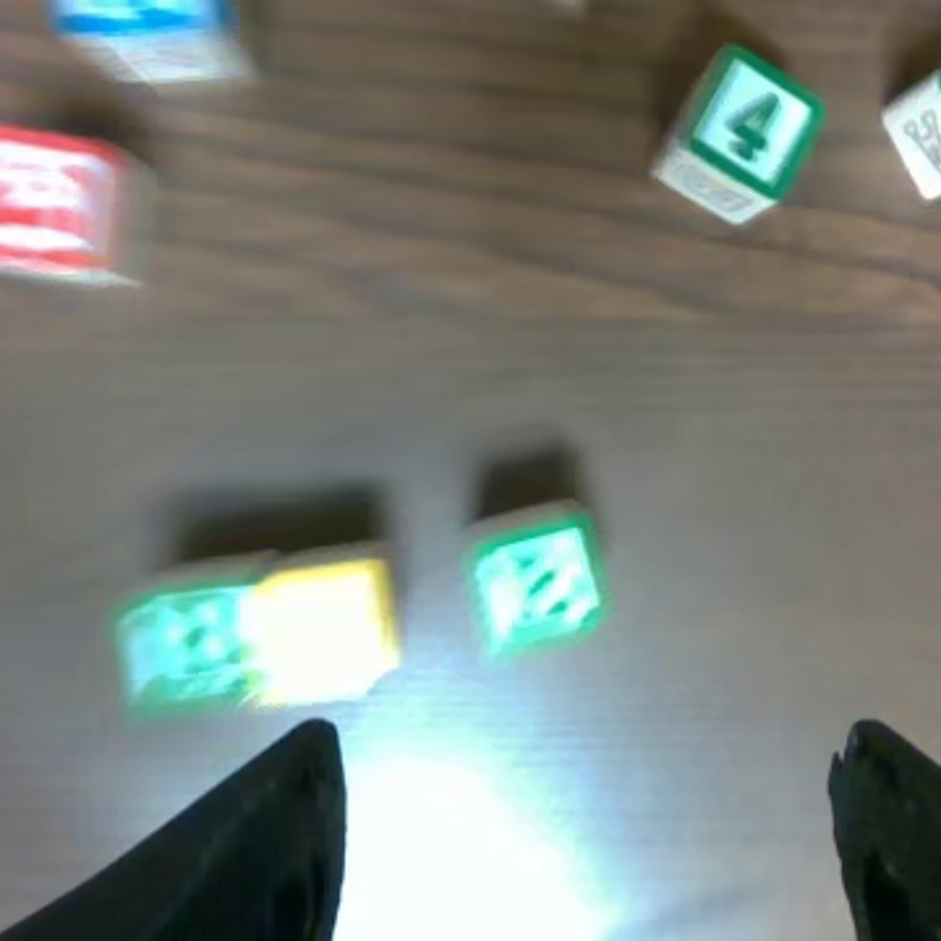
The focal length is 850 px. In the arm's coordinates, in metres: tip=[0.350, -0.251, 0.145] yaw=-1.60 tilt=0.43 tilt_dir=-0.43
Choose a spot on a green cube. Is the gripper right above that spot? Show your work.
Green cube: at (537, 578)
Where the gripper would land: (492, 573)
Error right in the image ~ 0.012 m
Error up in the image ~ -0.002 m
Image right, in the arm's axes = (cos(yaw), sin(yaw)) = (cos(-1.60), sin(-1.60)) = (-0.029, -1.000)
Image up, in the arm's axes = (-sin(yaw), cos(yaw)) = (1.000, -0.029)
Move = error right * image right + error up * image up = 0.012 * (-0.029, -1.000) + (-0.002) * (1.000, -0.029) = (-0.002, -0.012) m
New position = tip + move = (0.350, -0.251) + (-0.002, -0.012) = (0.348, -0.263) m
Distance to move = sqrt((-0.002)**2 + (-0.012)**2) = 0.012 m
Lined up (within 0.02 m)? 0.012 < 0.02, so yes
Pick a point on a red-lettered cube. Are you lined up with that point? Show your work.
Red-lettered cube: at (37, 192)
Where the gripper would land: (492, 573)
Error right in the image ~ -0.104 m
Error up in the image ~ 0.090 m
Image right, in the arm's axes = (cos(yaw), sin(yaw)) = (cos(-1.60), sin(-1.60)) = (-0.029, -1.000)
Image up, in the arm's axes = (-sin(yaw), cos(yaw)) = (1.000, -0.029)
Move = error right * image right + error up * image up = -0.104 * (-0.029, -1.000) + 0.090 * (1.000, -0.029) = (0.093, 0.101) m
New position = tip + move = (0.350, -0.251) + (0.093, 0.101) = (0.443, -0.150) m
Distance to move = sqrt(0.093**2 + 0.101**2) = 0.137 m
Lined up (within 0.02 m)? 0.137 >= 0.02, so no
